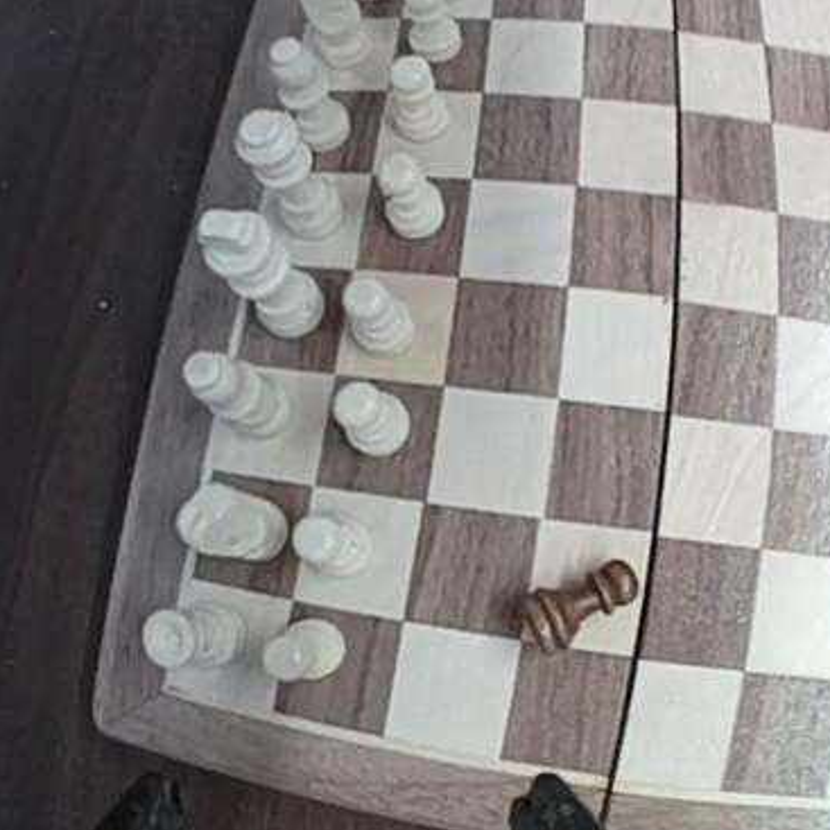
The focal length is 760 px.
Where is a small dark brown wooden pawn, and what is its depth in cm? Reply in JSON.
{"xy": [555, 611], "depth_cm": 16.8}
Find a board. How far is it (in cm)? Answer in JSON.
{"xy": [675, 288], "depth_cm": 18.7}
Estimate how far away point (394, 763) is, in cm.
17.9
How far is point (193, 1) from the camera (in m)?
0.283
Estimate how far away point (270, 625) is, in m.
0.196
